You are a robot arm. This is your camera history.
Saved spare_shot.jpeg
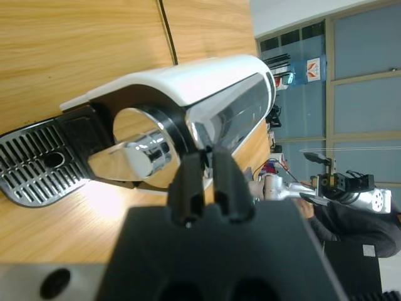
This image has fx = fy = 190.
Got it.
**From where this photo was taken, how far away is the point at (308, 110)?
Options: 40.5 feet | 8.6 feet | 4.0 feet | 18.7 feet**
8.6 feet

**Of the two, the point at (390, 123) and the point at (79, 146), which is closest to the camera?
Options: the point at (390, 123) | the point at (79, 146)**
the point at (79, 146)

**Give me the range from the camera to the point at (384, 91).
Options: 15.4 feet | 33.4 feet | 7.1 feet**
7.1 feet

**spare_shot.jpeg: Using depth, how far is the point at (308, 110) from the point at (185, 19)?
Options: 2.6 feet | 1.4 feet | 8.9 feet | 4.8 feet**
8.9 feet

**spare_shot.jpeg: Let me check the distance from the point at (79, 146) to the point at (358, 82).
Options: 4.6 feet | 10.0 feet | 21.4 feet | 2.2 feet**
10.0 feet

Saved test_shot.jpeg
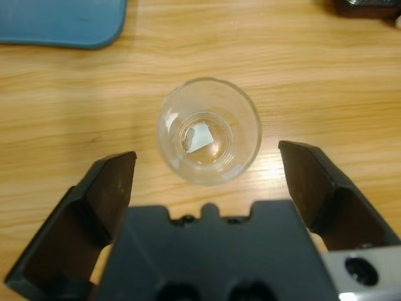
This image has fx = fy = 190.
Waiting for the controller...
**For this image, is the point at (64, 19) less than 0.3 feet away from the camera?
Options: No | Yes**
No

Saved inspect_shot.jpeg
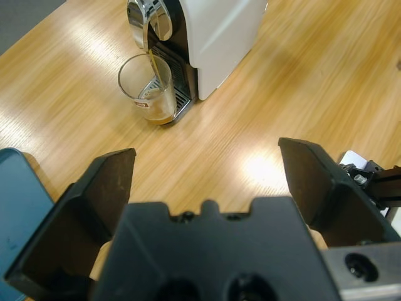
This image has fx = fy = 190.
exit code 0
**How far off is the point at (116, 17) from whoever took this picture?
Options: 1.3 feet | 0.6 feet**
1.3 feet

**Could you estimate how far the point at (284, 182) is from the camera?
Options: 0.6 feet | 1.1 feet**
1.1 feet

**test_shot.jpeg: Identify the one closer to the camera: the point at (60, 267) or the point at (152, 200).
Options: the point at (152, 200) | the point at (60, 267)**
the point at (60, 267)

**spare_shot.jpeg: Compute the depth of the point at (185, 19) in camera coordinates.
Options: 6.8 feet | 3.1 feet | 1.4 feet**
1.4 feet

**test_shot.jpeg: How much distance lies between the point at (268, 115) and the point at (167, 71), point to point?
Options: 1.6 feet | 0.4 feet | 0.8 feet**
0.4 feet

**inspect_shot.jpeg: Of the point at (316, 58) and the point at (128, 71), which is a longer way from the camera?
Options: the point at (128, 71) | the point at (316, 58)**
the point at (316, 58)

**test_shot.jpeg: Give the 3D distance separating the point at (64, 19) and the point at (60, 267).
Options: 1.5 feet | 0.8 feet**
0.8 feet

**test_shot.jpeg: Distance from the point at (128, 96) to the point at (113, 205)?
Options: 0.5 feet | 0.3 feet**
0.5 feet

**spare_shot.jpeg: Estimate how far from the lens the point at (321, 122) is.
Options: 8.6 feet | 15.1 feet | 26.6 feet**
8.6 feet

